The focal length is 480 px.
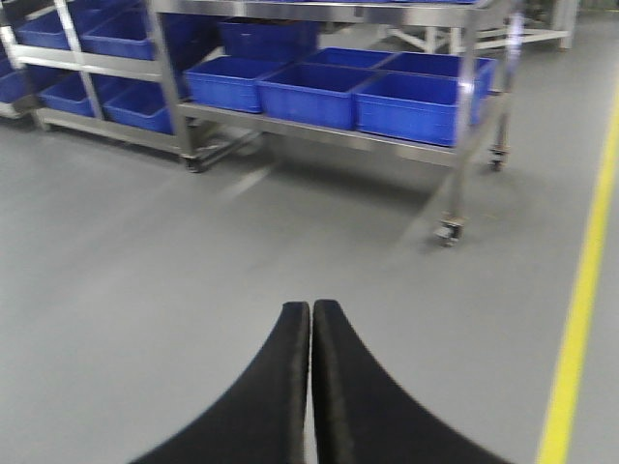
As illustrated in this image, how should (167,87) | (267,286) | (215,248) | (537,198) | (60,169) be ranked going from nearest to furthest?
1. (267,286)
2. (215,248)
3. (537,198)
4. (167,87)
5. (60,169)

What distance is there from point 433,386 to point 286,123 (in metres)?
1.27

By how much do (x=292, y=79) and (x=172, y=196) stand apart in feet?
2.75

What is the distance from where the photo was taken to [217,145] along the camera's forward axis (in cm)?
284.5

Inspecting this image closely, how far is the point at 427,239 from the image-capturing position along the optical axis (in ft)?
6.47

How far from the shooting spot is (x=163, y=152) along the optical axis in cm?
290.8

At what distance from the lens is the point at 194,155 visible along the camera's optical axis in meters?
2.60

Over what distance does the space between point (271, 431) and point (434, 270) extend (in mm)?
1808

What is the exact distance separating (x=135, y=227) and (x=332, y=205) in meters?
0.91

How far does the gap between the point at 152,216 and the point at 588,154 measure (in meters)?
2.25

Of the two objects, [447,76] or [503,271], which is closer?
[503,271]

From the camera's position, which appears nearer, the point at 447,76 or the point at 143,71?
the point at 447,76

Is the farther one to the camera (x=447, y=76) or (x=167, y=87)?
(x=167, y=87)

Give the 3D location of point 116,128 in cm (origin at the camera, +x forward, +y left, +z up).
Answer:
(285.2, 113.9, 53.0)

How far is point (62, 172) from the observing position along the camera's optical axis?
8.982 feet

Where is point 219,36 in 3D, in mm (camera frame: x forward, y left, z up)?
(2657, 496, 1003)

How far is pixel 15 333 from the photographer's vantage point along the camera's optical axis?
1.34m

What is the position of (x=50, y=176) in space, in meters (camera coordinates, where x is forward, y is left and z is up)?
(2.710, 1.449, 0.230)

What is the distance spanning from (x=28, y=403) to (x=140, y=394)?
268mm

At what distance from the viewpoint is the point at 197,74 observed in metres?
2.33

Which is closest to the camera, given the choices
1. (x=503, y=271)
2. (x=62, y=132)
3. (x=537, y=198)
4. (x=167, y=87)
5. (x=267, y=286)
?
(x=267, y=286)

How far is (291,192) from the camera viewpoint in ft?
7.83

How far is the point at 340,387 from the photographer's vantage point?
80mm
